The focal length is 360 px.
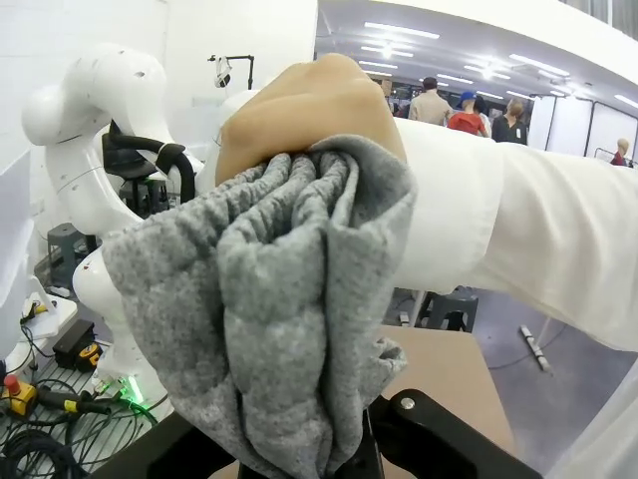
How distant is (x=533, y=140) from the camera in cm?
521.0

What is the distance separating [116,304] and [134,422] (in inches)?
11.99

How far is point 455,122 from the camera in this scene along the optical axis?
3.433m

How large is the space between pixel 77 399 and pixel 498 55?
5891mm

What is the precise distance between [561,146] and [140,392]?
19.455ft

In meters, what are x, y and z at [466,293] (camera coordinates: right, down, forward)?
(0.871, 0.258, 2.013)

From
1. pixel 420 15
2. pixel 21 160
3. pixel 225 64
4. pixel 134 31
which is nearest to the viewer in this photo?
pixel 21 160

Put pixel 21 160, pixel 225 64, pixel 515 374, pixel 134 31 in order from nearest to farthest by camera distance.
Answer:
pixel 21 160, pixel 515 374, pixel 225 64, pixel 134 31

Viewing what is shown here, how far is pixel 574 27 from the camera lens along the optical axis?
2777 mm

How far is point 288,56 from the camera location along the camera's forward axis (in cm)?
351.9

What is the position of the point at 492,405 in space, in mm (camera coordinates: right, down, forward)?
(363, 324, 646)

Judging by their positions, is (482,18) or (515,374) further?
(482,18)

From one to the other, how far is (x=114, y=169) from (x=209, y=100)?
5.045 ft

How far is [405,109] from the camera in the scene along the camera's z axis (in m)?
3.803

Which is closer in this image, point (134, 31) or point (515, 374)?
point (515, 374)

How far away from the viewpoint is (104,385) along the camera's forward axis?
27.13 inches

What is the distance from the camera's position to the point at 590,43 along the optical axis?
281.6 cm

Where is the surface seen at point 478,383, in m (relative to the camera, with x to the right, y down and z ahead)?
(0.351, 0.294, 0.708)

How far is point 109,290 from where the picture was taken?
21.89 inches

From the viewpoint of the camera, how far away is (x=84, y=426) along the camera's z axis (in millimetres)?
620

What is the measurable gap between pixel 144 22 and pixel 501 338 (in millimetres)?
4319

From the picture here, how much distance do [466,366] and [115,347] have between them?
795 mm

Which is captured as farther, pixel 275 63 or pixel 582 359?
pixel 275 63
